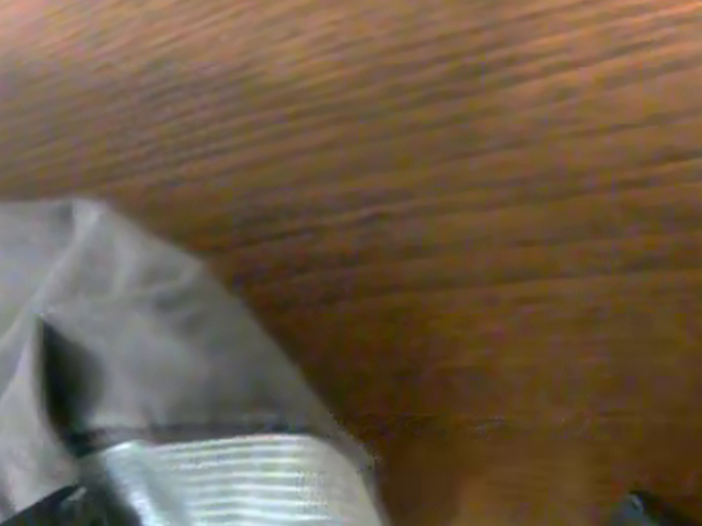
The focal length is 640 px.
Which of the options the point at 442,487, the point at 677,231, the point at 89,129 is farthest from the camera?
the point at 89,129

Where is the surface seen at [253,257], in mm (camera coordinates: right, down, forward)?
(-21, -1, 135)

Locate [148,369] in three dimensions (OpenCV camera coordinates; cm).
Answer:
(-3.2, 1.7, 10.1)

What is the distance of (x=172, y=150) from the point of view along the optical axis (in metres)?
0.147

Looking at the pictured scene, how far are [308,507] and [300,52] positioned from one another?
8.5 cm

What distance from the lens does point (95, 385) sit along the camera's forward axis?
0.347 ft

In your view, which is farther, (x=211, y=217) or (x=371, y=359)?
(x=211, y=217)

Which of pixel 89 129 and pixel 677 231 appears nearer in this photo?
pixel 677 231

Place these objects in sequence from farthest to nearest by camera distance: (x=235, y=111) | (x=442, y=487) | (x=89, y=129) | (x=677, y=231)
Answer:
(x=89, y=129) > (x=235, y=111) > (x=442, y=487) > (x=677, y=231)

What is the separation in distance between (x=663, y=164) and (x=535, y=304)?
0.094 feet

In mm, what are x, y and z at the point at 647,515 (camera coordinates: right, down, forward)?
(39, 33, 82)

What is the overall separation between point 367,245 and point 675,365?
56mm

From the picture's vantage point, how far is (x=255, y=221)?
0.135 m

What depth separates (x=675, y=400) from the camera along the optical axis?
0.309ft

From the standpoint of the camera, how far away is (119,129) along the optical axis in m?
0.156

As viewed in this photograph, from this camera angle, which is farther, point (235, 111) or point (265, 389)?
point (235, 111)

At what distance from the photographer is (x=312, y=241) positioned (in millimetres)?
127

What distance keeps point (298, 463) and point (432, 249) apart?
0.045 metres

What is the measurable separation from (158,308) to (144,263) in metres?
0.012

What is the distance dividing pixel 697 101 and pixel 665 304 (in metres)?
0.030

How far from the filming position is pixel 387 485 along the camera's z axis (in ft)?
0.396

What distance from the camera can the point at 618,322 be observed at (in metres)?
0.098

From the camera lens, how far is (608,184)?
98mm
